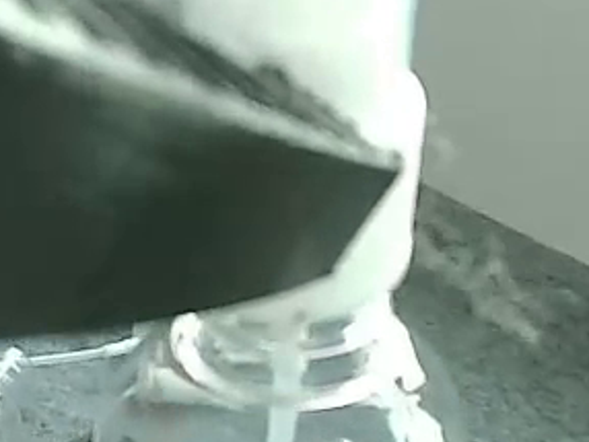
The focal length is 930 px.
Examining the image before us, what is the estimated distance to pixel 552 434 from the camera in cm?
34.9

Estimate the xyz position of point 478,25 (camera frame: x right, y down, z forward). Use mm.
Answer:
(89, -95, 460)

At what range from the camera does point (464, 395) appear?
1.161ft

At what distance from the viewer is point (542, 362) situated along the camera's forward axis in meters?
0.388

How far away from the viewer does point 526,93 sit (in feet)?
1.507

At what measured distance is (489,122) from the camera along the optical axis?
1.553 ft

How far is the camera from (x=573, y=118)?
0.451 m

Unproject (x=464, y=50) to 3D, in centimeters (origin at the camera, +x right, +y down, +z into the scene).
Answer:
(8.4, -8.4, 46.8)

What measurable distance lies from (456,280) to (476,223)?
6.3 cm

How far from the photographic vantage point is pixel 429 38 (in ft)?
1.560

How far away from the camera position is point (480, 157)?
481mm

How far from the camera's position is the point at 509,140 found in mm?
470

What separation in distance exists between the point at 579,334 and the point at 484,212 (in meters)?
0.097

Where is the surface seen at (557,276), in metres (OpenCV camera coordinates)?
(0.127, 0.027, 0.453)
